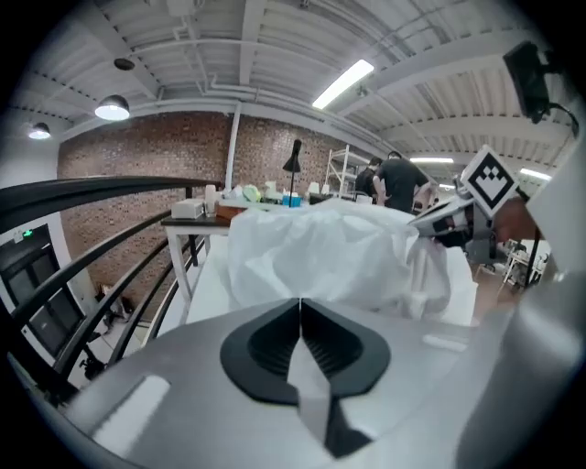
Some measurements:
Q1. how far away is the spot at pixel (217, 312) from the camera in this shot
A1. I'd say 18.7 cm.

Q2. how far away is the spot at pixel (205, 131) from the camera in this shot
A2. I'd say 203.7 cm.

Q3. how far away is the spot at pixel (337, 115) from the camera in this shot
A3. I'd say 224.9 cm.

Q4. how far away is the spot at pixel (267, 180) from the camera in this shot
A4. I'd say 275.3 cm.

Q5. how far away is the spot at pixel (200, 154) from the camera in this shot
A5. I'd say 214.9 cm.

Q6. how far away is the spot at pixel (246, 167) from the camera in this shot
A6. I'd say 253.4 cm.

